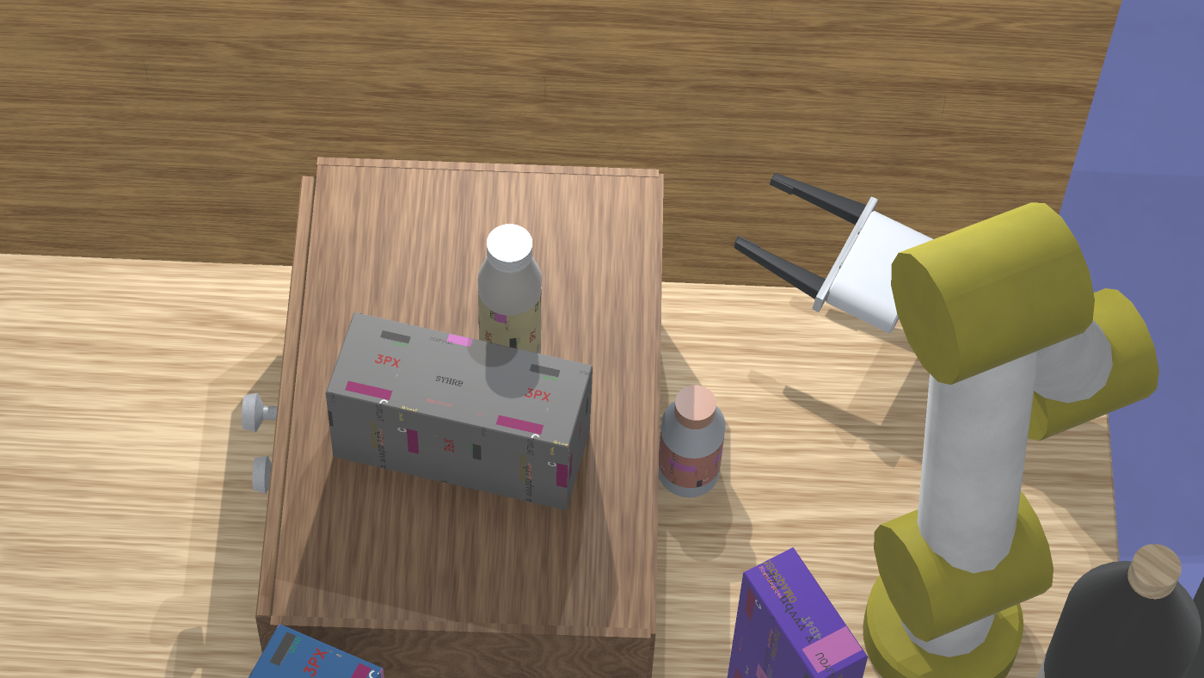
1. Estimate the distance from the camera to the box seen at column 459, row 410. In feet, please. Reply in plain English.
Approximately 5.8 ft.
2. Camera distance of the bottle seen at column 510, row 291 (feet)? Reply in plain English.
Maybe 5.9 ft.
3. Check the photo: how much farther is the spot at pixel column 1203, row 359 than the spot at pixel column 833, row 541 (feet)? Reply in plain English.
It's 3.6 ft farther away.
